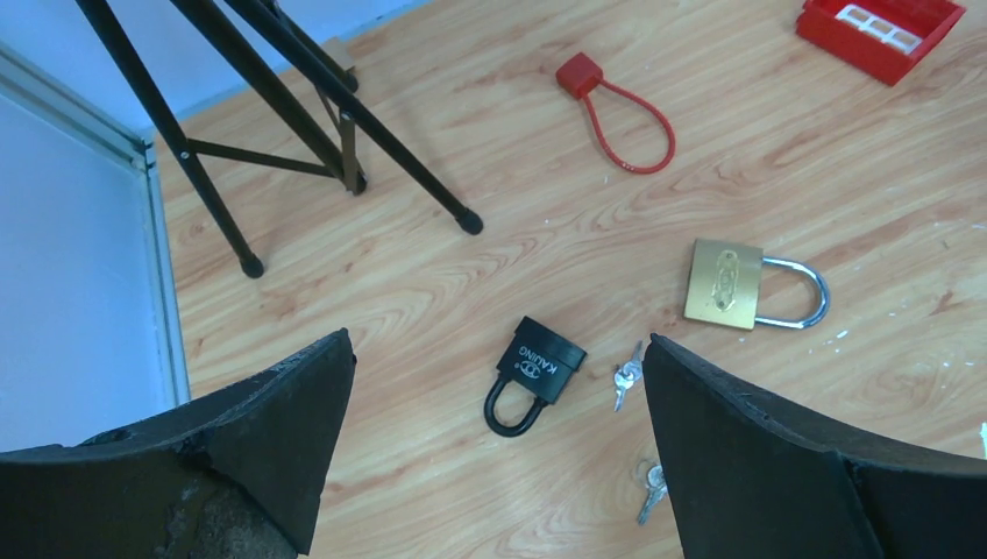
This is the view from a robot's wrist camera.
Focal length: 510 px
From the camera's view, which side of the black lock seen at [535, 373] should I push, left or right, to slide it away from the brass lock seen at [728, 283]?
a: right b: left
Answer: a: right
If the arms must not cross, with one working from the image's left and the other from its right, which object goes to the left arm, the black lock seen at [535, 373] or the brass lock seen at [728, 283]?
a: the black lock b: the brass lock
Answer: a: the black lock
